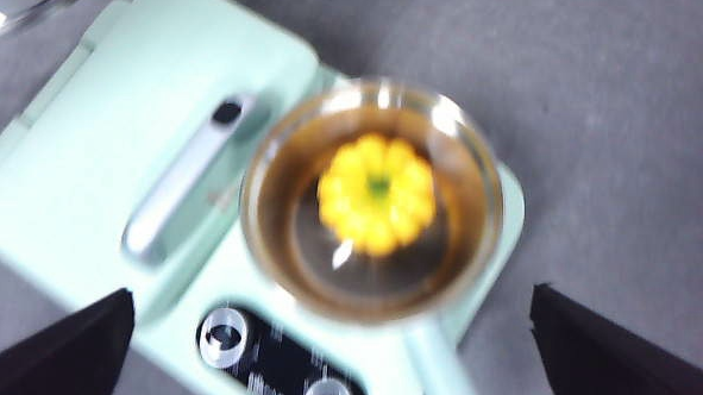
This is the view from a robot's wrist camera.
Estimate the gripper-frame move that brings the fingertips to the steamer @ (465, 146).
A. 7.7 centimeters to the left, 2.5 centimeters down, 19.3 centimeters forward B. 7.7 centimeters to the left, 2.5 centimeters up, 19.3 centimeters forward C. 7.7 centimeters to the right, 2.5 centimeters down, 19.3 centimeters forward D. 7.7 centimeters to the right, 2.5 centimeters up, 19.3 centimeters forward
C

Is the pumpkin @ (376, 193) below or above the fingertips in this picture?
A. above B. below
A

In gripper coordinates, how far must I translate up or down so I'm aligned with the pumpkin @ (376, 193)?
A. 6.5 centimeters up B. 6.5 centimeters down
B

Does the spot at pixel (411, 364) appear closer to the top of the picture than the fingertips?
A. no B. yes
A

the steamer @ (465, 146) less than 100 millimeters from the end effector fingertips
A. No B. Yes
A

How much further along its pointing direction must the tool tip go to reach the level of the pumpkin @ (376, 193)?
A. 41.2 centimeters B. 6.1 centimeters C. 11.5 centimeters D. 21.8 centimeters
D

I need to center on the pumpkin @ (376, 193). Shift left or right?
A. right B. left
A

